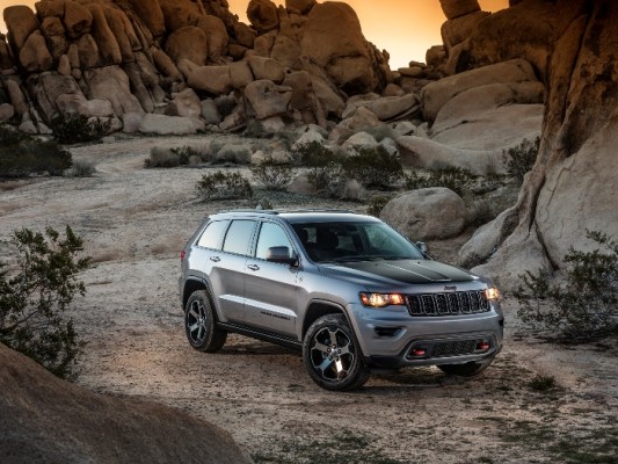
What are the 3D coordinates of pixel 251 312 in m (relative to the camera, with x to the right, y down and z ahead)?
(-0.61, 0.85, 11.33)

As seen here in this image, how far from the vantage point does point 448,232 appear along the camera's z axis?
21172 mm

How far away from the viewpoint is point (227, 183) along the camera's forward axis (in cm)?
2806

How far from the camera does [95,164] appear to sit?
4363 centimetres

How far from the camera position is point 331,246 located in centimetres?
1122

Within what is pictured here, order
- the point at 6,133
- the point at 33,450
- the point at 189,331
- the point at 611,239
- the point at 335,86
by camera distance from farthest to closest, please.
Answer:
the point at 335,86 > the point at 6,133 > the point at 611,239 > the point at 189,331 > the point at 33,450

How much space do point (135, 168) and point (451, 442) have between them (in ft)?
112

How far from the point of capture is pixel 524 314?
14793mm

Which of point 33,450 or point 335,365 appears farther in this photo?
point 335,365

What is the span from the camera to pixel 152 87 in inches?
2735

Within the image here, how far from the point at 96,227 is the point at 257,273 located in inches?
525

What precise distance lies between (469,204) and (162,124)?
39.5 metres

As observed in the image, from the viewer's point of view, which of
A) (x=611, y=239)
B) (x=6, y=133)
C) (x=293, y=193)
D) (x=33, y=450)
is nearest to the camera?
(x=33, y=450)

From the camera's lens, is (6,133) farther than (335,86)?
No

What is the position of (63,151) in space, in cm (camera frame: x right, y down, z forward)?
(-961, -315, 4166)

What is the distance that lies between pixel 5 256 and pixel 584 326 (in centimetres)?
1182

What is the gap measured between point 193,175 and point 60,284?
2251 centimetres

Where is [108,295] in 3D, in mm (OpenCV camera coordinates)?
(-3196, 1007, 17003)

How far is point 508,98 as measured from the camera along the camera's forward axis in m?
52.0

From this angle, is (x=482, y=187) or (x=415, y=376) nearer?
(x=415, y=376)

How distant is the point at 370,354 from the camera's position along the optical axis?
32.2ft

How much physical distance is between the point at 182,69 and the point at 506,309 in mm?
59036

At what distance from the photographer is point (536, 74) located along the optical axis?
54630 millimetres
